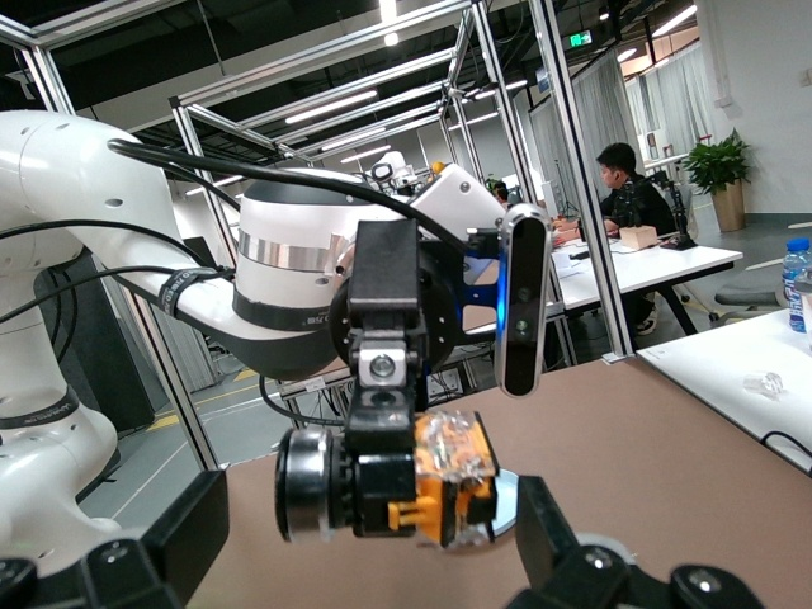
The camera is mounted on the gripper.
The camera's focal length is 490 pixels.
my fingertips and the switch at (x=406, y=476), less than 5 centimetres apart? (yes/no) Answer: yes
